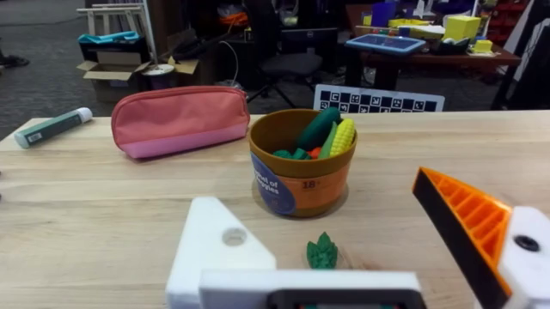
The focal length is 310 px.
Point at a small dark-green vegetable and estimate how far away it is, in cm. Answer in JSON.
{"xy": [322, 251], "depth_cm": 34.8}
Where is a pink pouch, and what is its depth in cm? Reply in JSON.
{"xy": [175, 120], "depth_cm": 55.1}
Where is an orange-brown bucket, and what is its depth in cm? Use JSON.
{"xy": [300, 167], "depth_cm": 36.0}
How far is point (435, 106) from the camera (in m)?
1.470
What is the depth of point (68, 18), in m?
5.291
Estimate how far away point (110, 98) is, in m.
3.122
